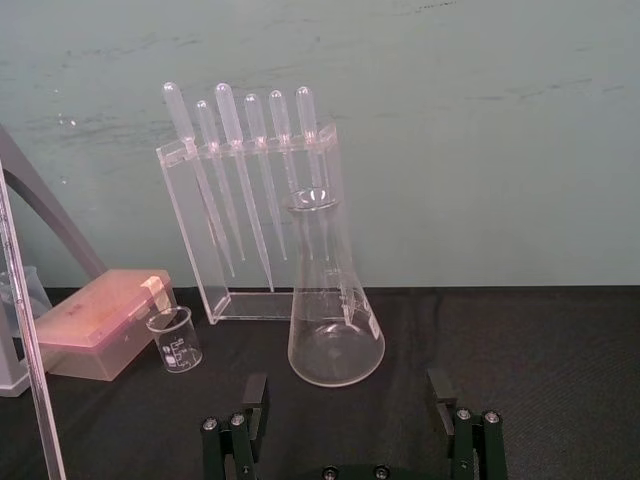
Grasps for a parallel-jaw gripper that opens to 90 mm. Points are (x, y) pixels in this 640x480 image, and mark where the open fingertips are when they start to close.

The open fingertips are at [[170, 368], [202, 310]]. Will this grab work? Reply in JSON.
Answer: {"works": false, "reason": "blocked"}

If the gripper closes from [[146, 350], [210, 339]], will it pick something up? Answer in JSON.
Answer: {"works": true}

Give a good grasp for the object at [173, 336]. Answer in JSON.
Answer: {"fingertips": [[152, 345], [205, 341]]}

